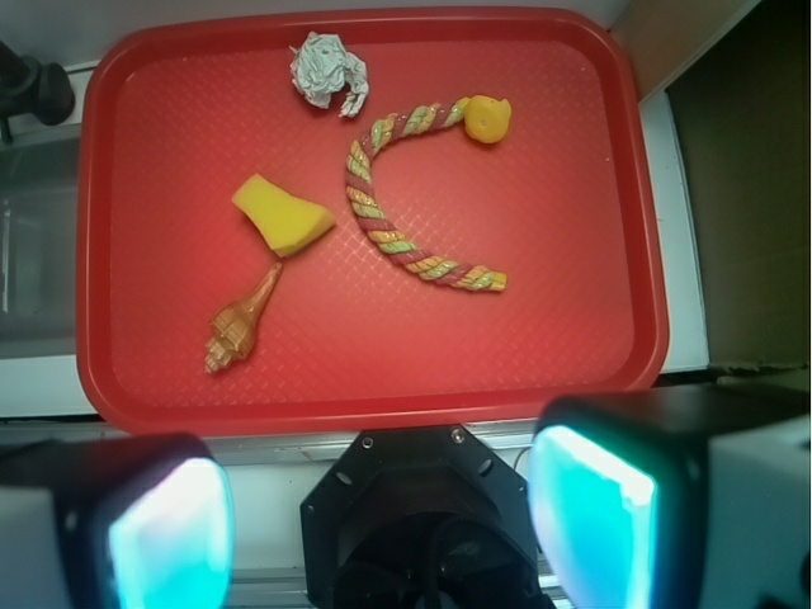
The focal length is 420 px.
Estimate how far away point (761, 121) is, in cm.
23.8
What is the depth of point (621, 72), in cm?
30.0
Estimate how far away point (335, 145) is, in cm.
30.2
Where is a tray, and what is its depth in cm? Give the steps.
Location: (432, 343)
Edges: (79, 236), (652, 202)
Span in pixels = √((652 - 79)² + (236 - 202)²) = 574 px
Real span ≈ 41.3 cm
Distance = focal length × real span / span in pixels = 420 × 41.3 / 574 = 30.2 cm
